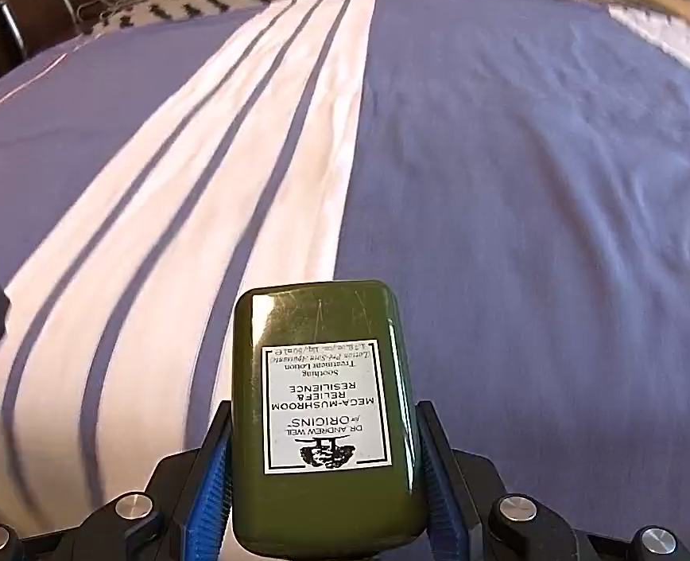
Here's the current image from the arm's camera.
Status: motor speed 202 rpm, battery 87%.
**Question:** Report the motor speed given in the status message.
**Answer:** The motor speed is 202 rpm.

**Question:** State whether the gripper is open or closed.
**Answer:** The gripper is partly open, with its fingers on either side of an object.

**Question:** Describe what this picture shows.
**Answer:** A green lotion bottle with an upside-down white label sits between the black and blue fingers of a gripper, above a blue cloth with white stripes.

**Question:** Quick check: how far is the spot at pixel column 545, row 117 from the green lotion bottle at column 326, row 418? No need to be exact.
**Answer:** The distance is about 32 cm.

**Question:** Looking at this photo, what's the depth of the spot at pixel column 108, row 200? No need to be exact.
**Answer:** Roughly 31 cm.

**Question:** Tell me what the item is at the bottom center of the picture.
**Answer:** It is a green Origins Mega-Mushroom treatment lotion bottle with a white label.

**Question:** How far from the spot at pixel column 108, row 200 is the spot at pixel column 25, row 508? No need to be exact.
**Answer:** About 21 cm.

